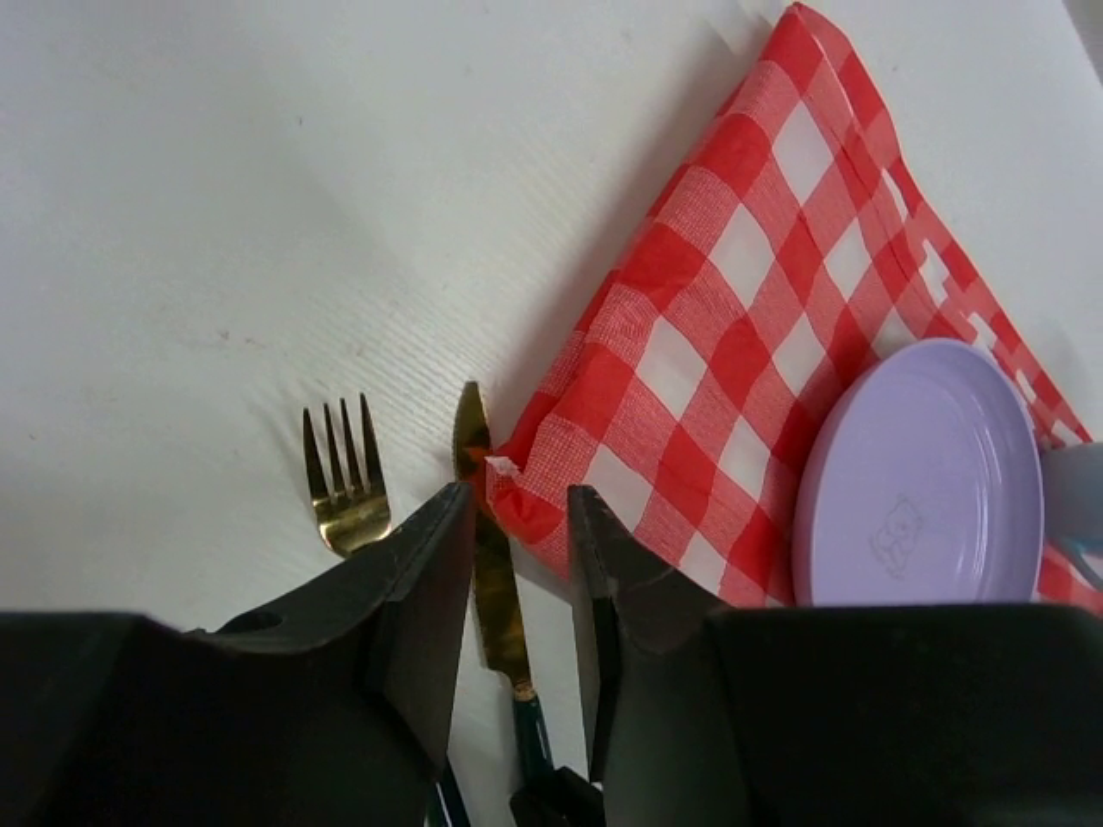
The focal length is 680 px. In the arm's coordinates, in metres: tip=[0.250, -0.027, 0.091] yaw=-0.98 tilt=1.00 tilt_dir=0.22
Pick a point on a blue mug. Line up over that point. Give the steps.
Blue mug: at (1071, 469)
Going straight down, the gripper lands at: (408, 474)
Error right in the picture: about 0.407 m
Error up in the picture: about -0.011 m
Picture right, in the arm's axes = (cos(yaw), sin(yaw)) = (cos(-0.98), sin(-0.98)) = (0.557, -0.830)
Picture up, in the arm's axes = (-sin(yaw), cos(yaw)) = (0.830, 0.557)
Move = error right * picture right + error up * picture up = 0.407 * (0.557, -0.830) + (-0.011) * (0.830, 0.557) = (0.218, -0.344) m
Target = tip + move = (0.250, -0.027) + (0.218, -0.344) = (0.468, -0.371) m
Length of the move = sqrt(0.218^2 + (-0.344)^2) = 0.407 m
Lined up already (within 0.02 m)? 0.407 >= 0.02, so no
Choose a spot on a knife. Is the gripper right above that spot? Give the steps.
Knife: at (495, 586)
Going straight down, the gripper lands at: (408, 474)
Error right in the picture: about 0.032 m
Error up in the picture: about -0.042 m
Picture right, in the arm's axes = (cos(yaw), sin(yaw)) = (cos(-0.98), sin(-0.98)) = (0.557, -0.830)
Picture up, in the arm's axes = (-sin(yaw), cos(yaw)) = (0.830, 0.557)
Move = error right * picture right + error up * picture up = 0.032 * (0.557, -0.830) + (-0.042) * (0.830, 0.557) = (-0.017, -0.050) m
Target = tip + move = (0.250, -0.027) + (-0.017, -0.050) = (0.233, -0.077) m
Length of the move = sqrt((-0.017)^2 + (-0.050)^2) = 0.053 m
Lined up (within 0.02 m)? 0.053 >= 0.02, so no
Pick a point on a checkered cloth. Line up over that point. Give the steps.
Checkered cloth: at (790, 257)
Going straight down, the gripper lands at: (408, 474)
Error right in the picture: about 0.152 m
Error up in the picture: about 0.085 m
Picture right, in the arm's axes = (cos(yaw), sin(yaw)) = (cos(-0.98), sin(-0.98)) = (0.557, -0.830)
Picture up, in the arm's axes = (-sin(yaw), cos(yaw)) = (0.830, 0.557)
Move = error right * picture right + error up * picture up = 0.152 * (0.557, -0.830) + 0.085 * (0.830, 0.557) = (0.155, -0.079) m
Target = tip + move = (0.250, -0.027) + (0.155, -0.079) = (0.405, -0.106) m
Length of the move = sqrt(0.155^2 + (-0.079)^2) = 0.174 m
Lined up already (within 0.02 m)? 0.174 >= 0.02, so no
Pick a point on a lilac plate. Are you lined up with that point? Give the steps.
Lilac plate: at (921, 486)
Going straight down, the gripper lands at: (408, 474)
Error right in the picture: about 0.276 m
Error up in the picture: about -0.017 m
Picture right, in the arm's axes = (cos(yaw), sin(yaw)) = (cos(-0.98), sin(-0.98)) = (0.557, -0.830)
Picture up, in the arm's axes = (-sin(yaw), cos(yaw)) = (0.830, 0.557)
Move = error right * picture right + error up * picture up = 0.276 * (0.557, -0.830) + (-0.017) * (0.830, 0.557) = (0.140, -0.239) m
Target = tip + move = (0.250, -0.027) + (0.140, -0.239) = (0.390, -0.266) m
Length of the move = sqrt(0.140^2 + (-0.239)^2) = 0.277 m
Lined up (within 0.02 m)? 0.277 >= 0.02, so no
